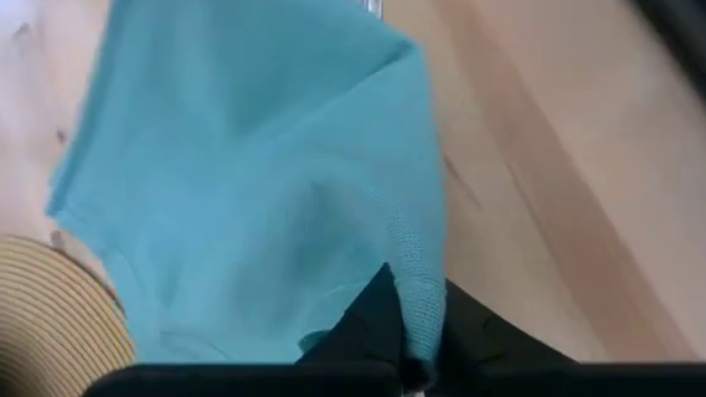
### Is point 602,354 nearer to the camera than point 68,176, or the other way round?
Point 602,354.

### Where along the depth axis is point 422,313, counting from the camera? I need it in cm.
7.6 centimetres.

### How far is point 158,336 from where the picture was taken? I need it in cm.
23.8 centimetres.

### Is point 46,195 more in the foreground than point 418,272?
Nope.

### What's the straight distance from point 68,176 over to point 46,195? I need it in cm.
3.4 centimetres.

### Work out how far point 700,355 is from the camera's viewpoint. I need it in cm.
15.0 centimetres.

